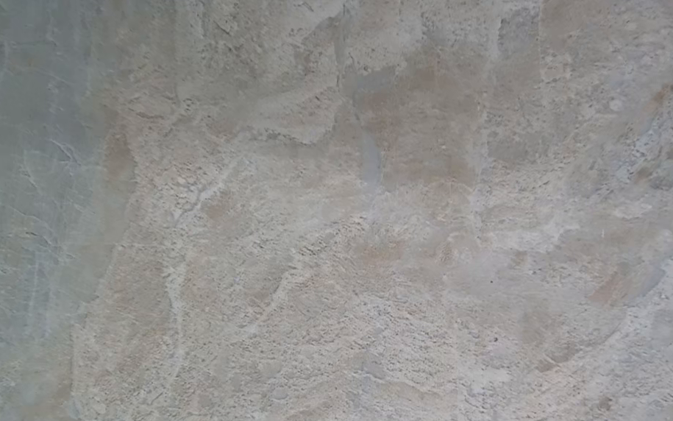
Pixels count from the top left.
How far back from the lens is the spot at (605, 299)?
The depth is 0.213 metres.
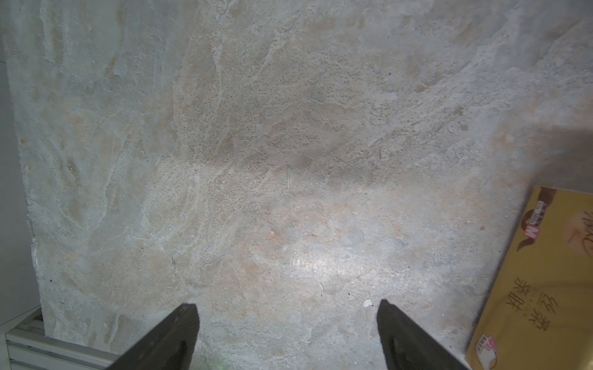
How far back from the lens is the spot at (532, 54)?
The depth is 0.149 metres.
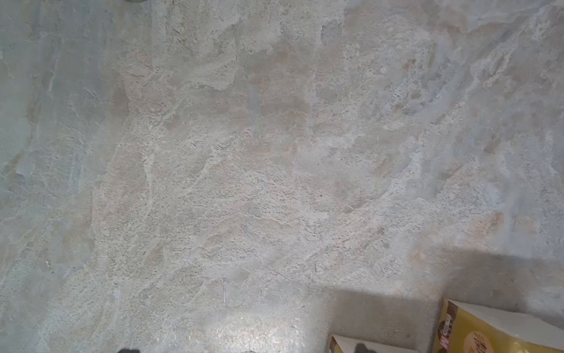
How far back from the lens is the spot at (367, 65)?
The depth is 0.250 metres.
